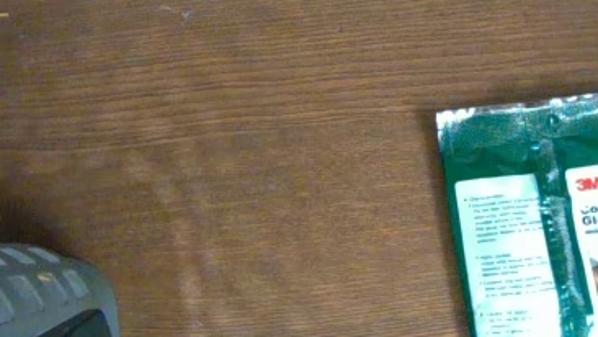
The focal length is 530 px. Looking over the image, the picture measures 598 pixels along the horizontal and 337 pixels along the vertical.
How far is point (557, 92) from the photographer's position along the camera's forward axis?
32.2 cm

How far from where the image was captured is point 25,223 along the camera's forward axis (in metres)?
0.38

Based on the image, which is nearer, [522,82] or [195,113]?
[522,82]

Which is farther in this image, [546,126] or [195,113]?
[195,113]

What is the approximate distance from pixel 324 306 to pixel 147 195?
0.445 ft

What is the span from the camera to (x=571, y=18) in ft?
1.06

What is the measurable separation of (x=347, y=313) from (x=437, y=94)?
152 millimetres

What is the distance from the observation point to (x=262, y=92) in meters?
0.36

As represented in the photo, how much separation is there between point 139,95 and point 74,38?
0.06 metres

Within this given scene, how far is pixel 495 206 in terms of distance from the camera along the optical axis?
315 millimetres

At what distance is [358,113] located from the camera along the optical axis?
344mm

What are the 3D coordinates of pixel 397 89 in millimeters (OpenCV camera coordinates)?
(65, -52, 341)

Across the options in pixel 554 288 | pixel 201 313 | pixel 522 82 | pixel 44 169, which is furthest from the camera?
pixel 44 169

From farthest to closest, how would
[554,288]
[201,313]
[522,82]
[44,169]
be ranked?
[44,169] > [201,313] > [522,82] > [554,288]

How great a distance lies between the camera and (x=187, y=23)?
368 millimetres

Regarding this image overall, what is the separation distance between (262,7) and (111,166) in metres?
0.14

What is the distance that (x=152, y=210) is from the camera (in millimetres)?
365

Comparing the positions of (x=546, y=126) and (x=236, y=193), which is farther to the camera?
(x=236, y=193)

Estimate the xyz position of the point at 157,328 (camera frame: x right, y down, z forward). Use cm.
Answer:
(-8.8, 10.1, 36.0)

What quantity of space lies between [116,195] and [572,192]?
11.51 inches

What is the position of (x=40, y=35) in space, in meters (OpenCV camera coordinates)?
(-0.172, -0.091, 0.386)

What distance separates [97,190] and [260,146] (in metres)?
0.11

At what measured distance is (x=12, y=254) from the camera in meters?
0.33
